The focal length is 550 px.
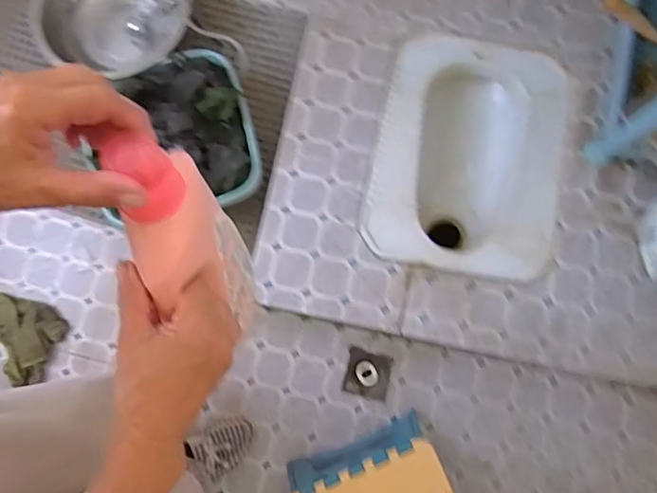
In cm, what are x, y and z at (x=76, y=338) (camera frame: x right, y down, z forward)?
(-52.7, 19.3, 114.5)

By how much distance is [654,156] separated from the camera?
1.012 m

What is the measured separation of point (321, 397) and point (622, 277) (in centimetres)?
66.6

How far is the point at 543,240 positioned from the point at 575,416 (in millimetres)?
368

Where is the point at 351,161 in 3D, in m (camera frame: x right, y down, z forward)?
(0.046, -0.171, 1.105)

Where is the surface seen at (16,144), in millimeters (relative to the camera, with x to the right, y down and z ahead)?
(-178, -58, 313)

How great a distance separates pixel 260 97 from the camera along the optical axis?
1229 millimetres

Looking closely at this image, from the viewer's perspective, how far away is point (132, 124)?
348 millimetres

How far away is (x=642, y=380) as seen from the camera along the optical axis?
1052mm

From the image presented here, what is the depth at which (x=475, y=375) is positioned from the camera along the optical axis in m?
1.149

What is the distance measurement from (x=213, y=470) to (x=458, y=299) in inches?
22.31

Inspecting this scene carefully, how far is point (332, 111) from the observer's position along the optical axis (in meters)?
1.108

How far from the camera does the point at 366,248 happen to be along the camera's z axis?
1065 millimetres

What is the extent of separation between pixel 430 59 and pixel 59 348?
985 mm

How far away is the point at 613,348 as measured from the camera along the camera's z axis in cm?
102.3

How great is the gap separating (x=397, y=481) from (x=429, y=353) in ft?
1.013

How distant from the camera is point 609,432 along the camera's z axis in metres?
1.104

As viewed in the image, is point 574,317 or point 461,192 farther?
point 461,192

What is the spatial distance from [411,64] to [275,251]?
49.3cm

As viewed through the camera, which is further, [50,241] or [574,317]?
[50,241]
